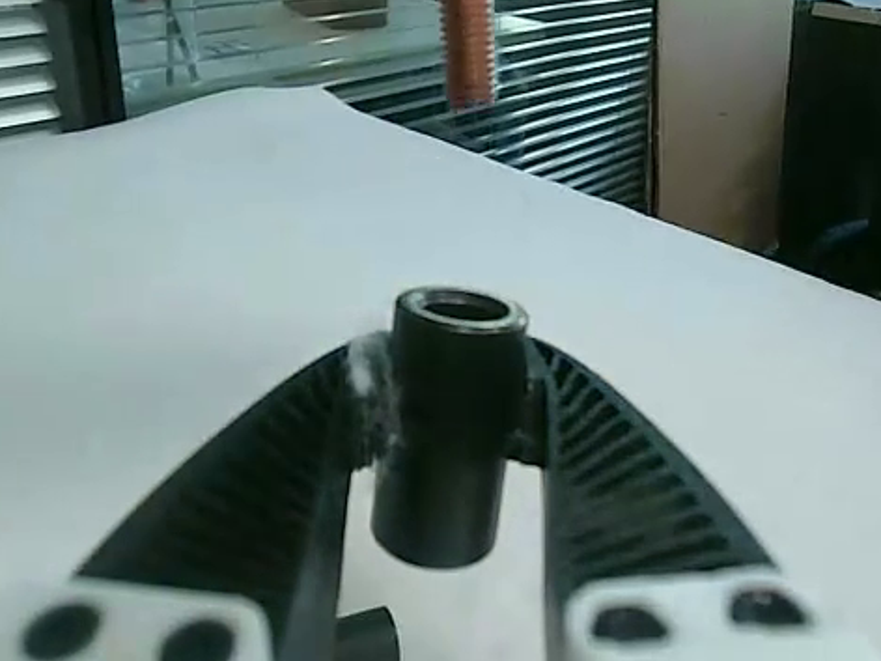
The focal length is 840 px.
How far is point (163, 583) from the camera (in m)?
0.081
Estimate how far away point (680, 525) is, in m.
0.090
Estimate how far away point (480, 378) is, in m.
0.120
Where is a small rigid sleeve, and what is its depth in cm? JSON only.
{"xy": [450, 413], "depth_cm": 12.1}
